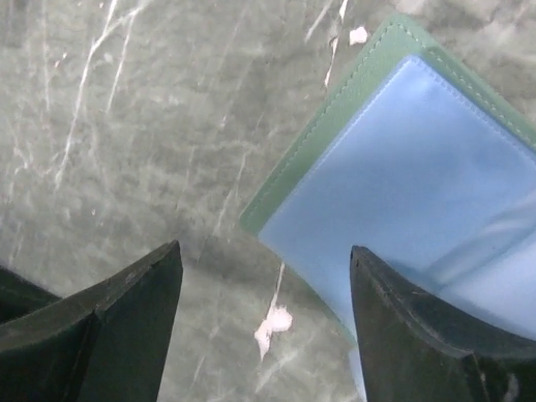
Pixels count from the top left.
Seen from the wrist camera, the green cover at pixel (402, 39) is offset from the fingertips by 47mm right.
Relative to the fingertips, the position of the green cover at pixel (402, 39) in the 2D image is higher.
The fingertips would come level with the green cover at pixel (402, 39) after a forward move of 58mm.
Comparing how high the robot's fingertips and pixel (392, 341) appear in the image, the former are higher.
